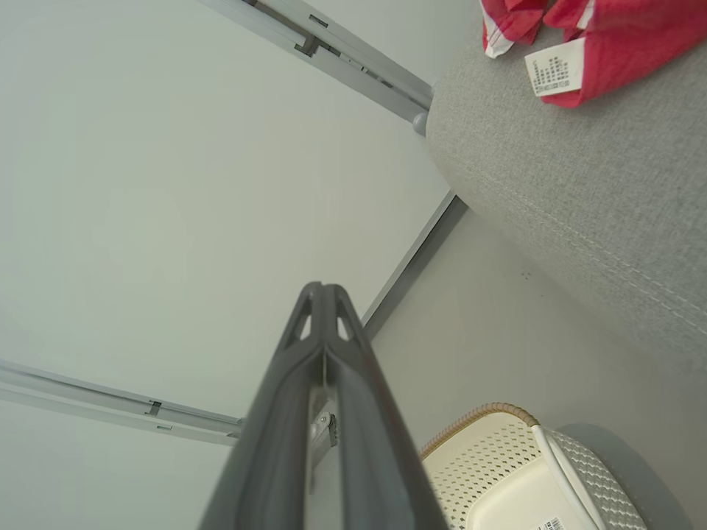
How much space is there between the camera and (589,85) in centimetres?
20.6

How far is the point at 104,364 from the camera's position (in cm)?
87.6

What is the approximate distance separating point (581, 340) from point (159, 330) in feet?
2.848

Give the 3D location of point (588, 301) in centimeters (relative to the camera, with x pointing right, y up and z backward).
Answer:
(15.6, -2.5, -26.0)

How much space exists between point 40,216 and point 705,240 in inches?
37.36

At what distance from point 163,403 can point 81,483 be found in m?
0.288

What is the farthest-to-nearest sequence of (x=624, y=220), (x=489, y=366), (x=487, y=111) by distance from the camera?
(x=489, y=366), (x=487, y=111), (x=624, y=220)

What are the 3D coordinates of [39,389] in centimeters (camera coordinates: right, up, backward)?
(-81.2, -32.4, -83.3)

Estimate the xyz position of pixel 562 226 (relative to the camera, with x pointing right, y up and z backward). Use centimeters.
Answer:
(13.5, 2.5, -25.1)

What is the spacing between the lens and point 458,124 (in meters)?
0.377

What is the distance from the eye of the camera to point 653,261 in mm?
192

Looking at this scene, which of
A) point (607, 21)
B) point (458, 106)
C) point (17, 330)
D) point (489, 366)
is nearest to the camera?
point (607, 21)

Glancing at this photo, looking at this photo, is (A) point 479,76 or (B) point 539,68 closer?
(B) point 539,68

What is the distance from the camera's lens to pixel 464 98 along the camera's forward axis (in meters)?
0.372

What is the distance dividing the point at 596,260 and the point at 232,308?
78.7 cm

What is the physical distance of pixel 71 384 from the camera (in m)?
0.887

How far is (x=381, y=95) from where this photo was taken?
70.0 cm

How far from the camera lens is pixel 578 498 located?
330mm

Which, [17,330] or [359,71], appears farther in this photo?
[17,330]

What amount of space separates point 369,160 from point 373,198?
0.084 metres

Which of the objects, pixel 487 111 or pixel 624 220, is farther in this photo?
pixel 487 111

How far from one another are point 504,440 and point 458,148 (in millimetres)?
375

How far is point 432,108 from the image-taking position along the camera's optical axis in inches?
17.90
